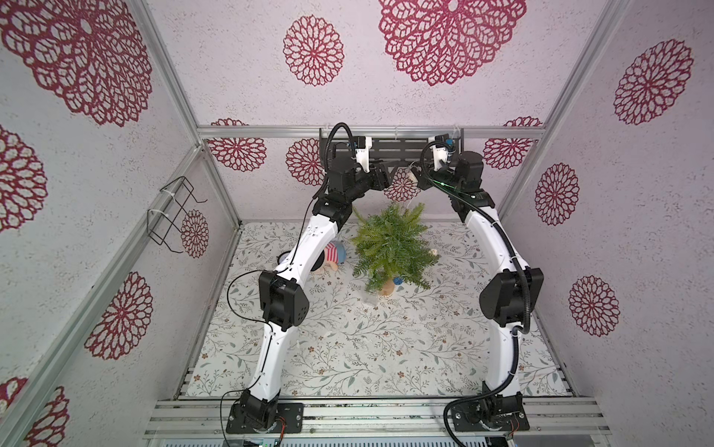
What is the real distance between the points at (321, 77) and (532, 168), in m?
0.821
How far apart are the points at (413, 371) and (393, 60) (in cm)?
91.6
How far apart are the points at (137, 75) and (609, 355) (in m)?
1.448
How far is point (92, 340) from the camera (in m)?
0.592
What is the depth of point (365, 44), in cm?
76.6
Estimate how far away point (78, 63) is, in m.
0.557
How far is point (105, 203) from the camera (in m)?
0.621
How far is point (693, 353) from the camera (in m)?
0.563
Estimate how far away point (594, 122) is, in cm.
78.3
